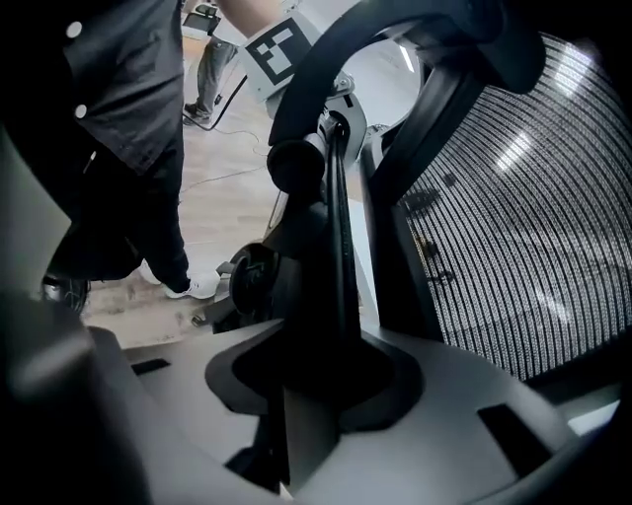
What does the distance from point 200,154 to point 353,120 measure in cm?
145.5

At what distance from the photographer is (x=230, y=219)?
1020 mm

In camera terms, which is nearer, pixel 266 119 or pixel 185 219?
pixel 185 219

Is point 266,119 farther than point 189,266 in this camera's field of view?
Yes

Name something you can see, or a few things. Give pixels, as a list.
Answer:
- frame bar (336,257)

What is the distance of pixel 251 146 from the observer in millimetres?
1332

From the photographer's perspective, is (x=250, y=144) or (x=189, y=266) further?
(x=250, y=144)

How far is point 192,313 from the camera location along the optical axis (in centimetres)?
67.1

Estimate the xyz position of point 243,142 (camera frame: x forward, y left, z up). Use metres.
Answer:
(1.273, 0.771, 1.134)

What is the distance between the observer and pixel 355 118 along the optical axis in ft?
0.418

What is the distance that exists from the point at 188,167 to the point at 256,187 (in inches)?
23.63

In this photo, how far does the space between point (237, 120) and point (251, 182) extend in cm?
94.1

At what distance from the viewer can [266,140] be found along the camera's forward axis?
4.889 ft

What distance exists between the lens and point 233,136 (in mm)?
1203

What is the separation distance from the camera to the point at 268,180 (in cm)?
137.4

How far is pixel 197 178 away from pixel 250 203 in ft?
1.558

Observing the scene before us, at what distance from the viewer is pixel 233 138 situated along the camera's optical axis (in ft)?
3.928

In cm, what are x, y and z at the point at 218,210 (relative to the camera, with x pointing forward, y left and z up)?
(96.9, 72.6, 29.5)
